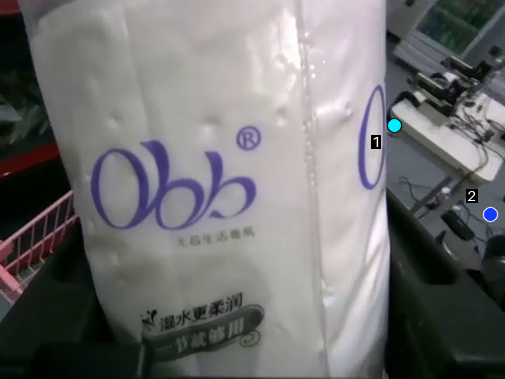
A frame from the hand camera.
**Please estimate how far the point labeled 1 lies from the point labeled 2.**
1.71 m

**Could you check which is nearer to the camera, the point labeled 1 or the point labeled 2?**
the point labeled 1

